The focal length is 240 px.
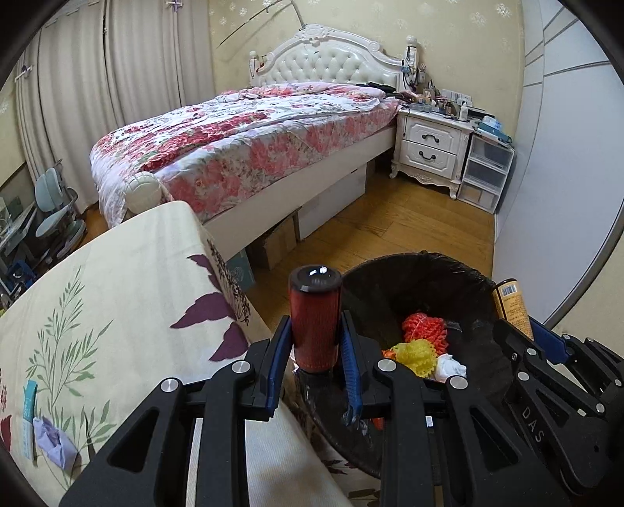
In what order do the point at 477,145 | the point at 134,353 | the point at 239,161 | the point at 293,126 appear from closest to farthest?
the point at 134,353, the point at 239,161, the point at 293,126, the point at 477,145

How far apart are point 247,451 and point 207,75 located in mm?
3467

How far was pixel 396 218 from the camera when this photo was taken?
131.4 centimetres

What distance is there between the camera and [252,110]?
0.81m

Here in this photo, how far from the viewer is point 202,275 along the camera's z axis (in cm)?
19.7

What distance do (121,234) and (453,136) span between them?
1.71 m

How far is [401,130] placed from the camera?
1.40 m

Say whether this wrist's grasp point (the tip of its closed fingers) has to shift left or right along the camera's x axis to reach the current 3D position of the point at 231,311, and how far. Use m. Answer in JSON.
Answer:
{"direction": "left", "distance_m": 0.065}

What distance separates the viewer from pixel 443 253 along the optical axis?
109.8 cm

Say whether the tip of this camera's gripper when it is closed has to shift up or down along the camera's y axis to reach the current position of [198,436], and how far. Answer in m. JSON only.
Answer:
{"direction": "down", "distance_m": 0.064}

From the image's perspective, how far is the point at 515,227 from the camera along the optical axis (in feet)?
2.66

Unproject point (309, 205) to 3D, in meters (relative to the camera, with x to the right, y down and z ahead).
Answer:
(-0.020, -0.263, 1.099)

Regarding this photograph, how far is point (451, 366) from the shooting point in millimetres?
235

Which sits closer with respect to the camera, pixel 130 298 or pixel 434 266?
pixel 130 298

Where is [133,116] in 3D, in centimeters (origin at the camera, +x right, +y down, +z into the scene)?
(-196.4, -158.7, 168.6)

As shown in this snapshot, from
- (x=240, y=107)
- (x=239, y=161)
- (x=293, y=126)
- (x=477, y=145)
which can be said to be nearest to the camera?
(x=239, y=161)

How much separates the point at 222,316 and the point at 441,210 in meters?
1.56

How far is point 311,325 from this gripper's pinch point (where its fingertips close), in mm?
27

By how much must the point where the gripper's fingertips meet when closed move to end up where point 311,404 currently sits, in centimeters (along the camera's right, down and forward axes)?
(-0.2, 8.1, 4.0)

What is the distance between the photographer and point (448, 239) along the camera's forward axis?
1173mm

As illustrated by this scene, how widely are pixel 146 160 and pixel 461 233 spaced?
151.4 cm

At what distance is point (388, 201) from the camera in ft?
4.75

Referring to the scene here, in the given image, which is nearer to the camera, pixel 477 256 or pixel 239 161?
pixel 239 161

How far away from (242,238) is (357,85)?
1383 millimetres

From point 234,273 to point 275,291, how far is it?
0.634ft

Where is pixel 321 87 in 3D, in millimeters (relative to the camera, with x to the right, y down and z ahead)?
(59, -1202, 1337)

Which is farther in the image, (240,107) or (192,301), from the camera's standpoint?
(240,107)
